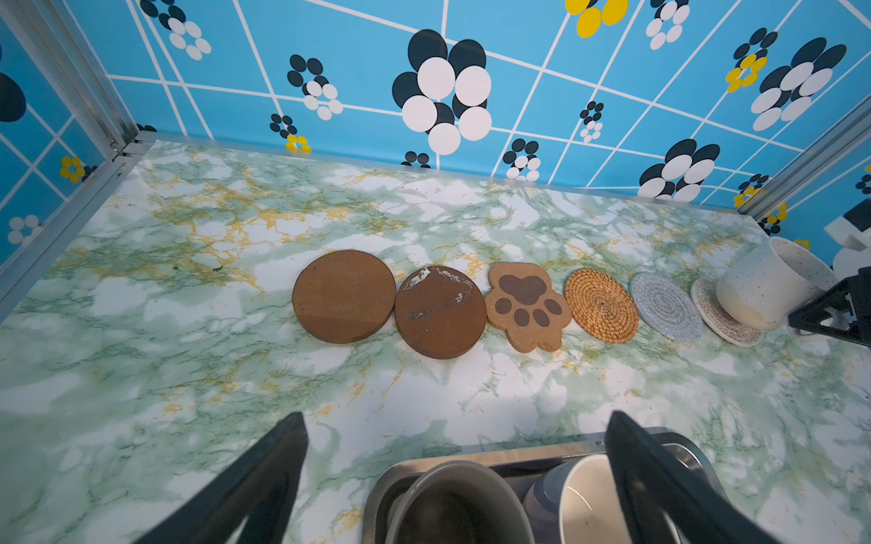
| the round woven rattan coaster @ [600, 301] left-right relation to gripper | right |
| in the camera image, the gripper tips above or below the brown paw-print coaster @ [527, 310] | below |
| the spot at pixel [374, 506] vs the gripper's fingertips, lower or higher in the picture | lower |
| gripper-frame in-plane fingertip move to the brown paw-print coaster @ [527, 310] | right by 4 inches, down by 6 inches |
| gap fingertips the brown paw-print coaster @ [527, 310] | 12 inches |
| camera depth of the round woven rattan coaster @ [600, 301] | 17 inches |
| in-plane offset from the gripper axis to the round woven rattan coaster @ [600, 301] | right by 8 inches, down by 6 inches |
